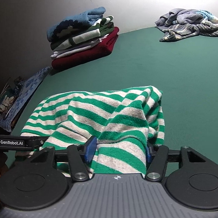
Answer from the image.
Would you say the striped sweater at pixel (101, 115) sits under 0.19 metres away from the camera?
Yes
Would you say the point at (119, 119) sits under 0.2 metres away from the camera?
Yes
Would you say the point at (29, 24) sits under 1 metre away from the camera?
Yes
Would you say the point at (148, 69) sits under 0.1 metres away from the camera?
No
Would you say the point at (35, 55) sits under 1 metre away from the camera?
Yes
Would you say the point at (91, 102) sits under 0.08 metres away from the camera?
No
